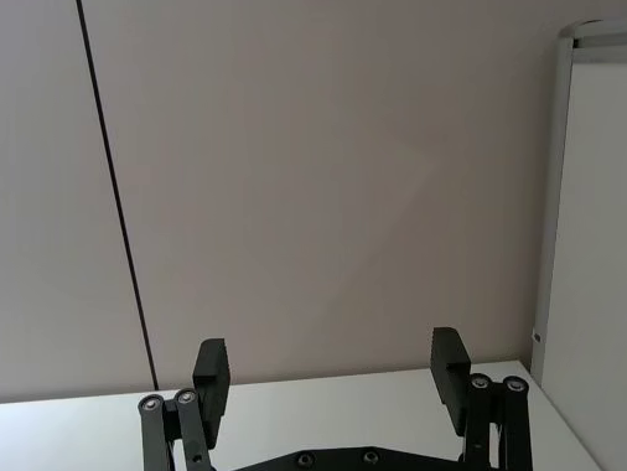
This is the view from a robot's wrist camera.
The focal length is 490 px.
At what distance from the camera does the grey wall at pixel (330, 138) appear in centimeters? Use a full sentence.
Measured from the camera, the grey wall at pixel (330, 138) is 48.0 cm away.
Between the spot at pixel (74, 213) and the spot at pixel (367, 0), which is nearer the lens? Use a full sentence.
When the spot at pixel (367, 0) and the spot at pixel (74, 213) are compared by distance to the camera, the closer is the spot at pixel (367, 0).
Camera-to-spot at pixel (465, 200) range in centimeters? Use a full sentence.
The range from the camera to the spot at pixel (465, 200) is 50.9 cm.
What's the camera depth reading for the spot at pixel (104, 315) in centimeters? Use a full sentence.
The z-distance from the camera to the spot at pixel (104, 315) is 54.3 cm.
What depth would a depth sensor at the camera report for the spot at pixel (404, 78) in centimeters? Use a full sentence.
The distance between the lens and the spot at pixel (404, 78) is 46.1 cm.
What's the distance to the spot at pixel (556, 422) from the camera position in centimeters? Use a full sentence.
From the lens, the spot at pixel (556, 422) is about 49.7 cm away.
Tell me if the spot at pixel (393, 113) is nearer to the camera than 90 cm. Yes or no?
yes
